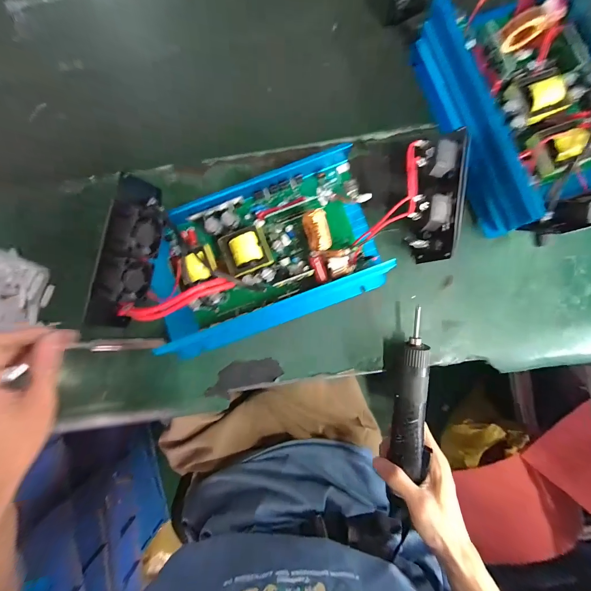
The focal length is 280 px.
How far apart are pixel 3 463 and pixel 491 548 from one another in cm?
117.3

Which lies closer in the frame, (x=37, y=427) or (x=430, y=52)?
(x=37, y=427)

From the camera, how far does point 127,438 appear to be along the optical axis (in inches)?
31.90

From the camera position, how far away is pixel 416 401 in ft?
1.029

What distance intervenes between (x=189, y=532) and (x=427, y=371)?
36.2 centimetres

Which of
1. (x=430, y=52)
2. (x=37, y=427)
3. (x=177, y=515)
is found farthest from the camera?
(x=177, y=515)

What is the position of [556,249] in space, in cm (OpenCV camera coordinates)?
(30.2, -5.3, 32.6)

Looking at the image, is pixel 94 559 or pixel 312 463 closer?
pixel 312 463

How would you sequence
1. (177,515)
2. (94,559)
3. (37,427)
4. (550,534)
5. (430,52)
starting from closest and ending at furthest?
(37,427)
(430,52)
(177,515)
(94,559)
(550,534)

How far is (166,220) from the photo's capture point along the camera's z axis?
0.907 ft

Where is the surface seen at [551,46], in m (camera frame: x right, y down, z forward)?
(0.273, -0.267, 0.301)

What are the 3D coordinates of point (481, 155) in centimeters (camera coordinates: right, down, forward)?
(20.5, -15.4, 31.0)

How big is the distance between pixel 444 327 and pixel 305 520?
0.957 ft

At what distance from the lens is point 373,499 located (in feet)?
1.280

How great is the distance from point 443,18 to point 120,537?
1.169 meters

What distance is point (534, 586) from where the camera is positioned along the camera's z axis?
27.39 inches

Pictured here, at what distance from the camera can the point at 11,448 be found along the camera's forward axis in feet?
0.725

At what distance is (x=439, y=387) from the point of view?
1.042 meters

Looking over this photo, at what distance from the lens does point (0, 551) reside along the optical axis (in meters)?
0.235

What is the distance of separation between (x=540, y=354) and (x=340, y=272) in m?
0.266

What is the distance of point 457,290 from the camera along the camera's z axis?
34.0 cm

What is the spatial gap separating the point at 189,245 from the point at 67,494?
690 millimetres

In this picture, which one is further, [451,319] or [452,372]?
[452,372]
